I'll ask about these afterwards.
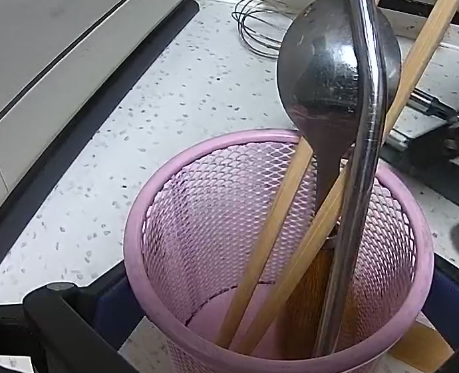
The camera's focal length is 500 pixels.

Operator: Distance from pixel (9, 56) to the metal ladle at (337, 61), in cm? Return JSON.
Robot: {"result_cm": 16.0}
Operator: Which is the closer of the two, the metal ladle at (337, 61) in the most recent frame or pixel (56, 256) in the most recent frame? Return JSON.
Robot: {"result": "metal ladle at (337, 61) in the most recent frame"}
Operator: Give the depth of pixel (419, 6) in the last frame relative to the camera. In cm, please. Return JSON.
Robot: {"result_cm": 33.6}
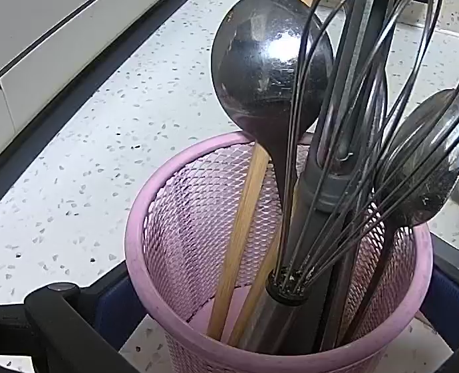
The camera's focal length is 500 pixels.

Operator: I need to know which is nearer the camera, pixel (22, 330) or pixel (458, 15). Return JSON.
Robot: {"result": "pixel (22, 330)"}
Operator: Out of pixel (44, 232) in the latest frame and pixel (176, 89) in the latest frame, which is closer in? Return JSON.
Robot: {"result": "pixel (44, 232) in the latest frame"}
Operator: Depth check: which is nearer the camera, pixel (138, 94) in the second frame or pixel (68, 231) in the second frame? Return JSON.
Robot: {"result": "pixel (68, 231) in the second frame"}
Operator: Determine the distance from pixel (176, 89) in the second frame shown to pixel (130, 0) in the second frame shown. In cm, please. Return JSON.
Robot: {"result_cm": 8.4}
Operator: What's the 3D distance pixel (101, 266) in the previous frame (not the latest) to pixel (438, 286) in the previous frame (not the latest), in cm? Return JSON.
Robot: {"result_cm": 16.9}
